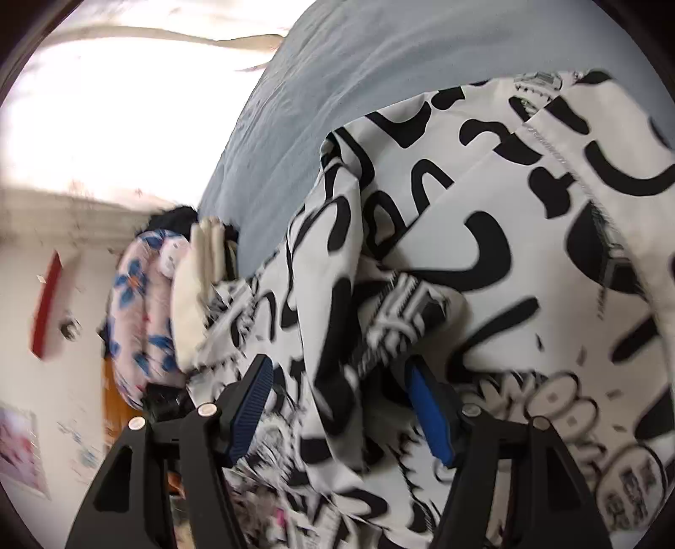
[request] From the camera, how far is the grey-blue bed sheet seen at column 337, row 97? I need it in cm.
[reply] 26.6 cm
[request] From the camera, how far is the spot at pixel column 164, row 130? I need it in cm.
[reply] 78.2 cm
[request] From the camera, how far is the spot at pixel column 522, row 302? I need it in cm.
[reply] 9.7 cm
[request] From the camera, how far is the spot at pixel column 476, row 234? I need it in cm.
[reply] 12.1 cm
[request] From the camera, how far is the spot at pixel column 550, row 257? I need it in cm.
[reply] 8.6 cm
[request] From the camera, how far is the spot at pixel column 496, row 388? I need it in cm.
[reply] 10.3 cm
